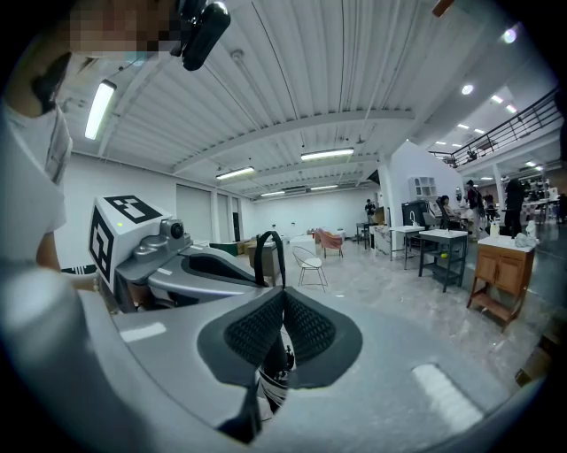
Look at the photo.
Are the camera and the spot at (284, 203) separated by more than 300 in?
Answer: no
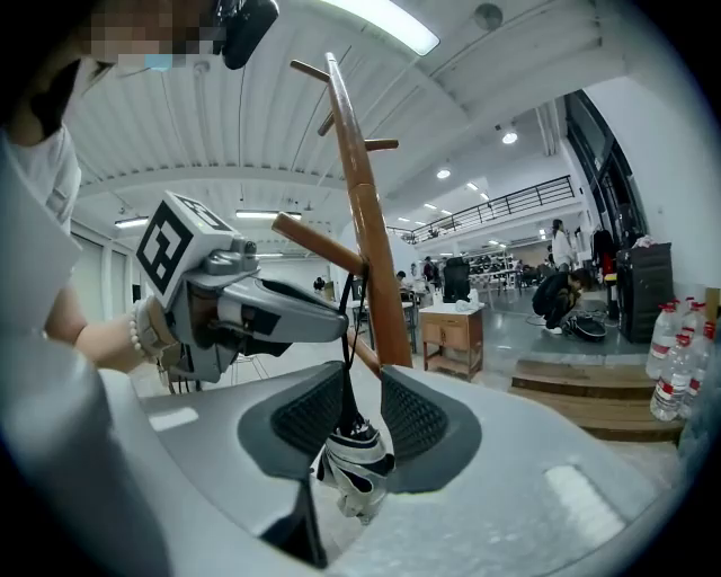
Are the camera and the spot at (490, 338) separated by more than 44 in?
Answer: yes
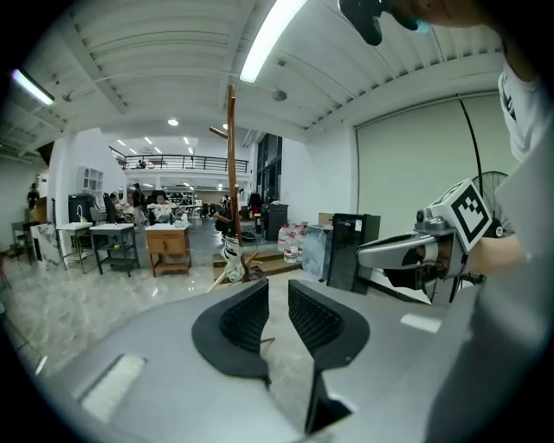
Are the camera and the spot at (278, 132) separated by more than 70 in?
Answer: yes
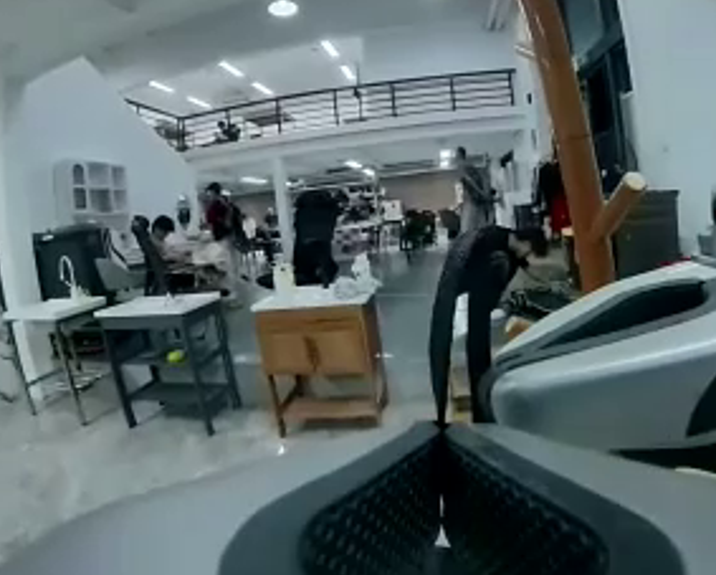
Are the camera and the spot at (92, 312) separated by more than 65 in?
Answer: yes
